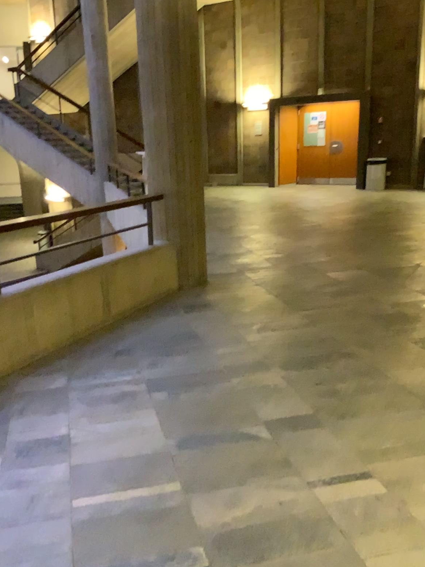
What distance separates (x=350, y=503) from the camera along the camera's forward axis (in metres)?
2.27

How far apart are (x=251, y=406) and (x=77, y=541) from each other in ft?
4.19

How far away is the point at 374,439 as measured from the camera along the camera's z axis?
2739 millimetres

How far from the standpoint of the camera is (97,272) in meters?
4.50

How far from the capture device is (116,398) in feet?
10.8

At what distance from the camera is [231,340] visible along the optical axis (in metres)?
4.11

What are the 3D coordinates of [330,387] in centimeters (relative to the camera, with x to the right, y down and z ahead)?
(68, 60, 333)

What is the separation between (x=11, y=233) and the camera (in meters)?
3.74

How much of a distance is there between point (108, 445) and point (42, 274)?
1677 mm

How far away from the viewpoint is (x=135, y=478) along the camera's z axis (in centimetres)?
249

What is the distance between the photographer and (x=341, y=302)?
4894 mm

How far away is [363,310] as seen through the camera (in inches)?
184

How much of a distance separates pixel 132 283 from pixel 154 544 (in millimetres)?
3044

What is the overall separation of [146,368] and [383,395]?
144 centimetres

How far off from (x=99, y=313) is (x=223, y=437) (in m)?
2.02

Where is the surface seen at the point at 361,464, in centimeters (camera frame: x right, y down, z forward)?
(65, 79, 253)

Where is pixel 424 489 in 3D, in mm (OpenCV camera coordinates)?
(853, 829, 2342)
